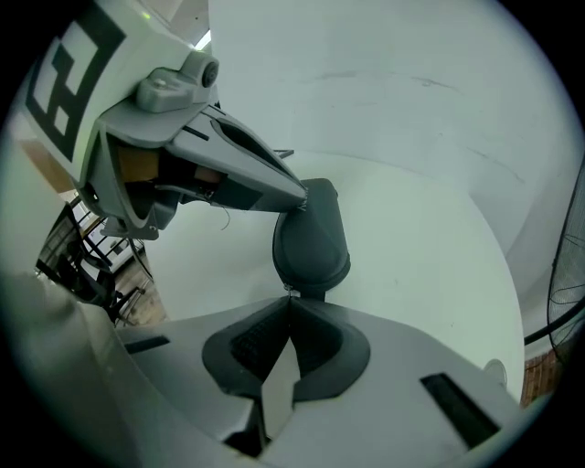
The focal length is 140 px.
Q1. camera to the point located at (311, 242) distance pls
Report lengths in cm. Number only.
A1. 10.7

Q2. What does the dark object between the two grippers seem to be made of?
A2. It seems to be made of smooth, dark plastic.

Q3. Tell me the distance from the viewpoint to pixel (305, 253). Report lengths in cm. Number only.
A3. 10.5

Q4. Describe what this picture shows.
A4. A wide-angle view from a gripper shows a dark rounded object held near the jaws over a white table, with another grey robot gripper with a black-and-white marker reaching in to touch it.

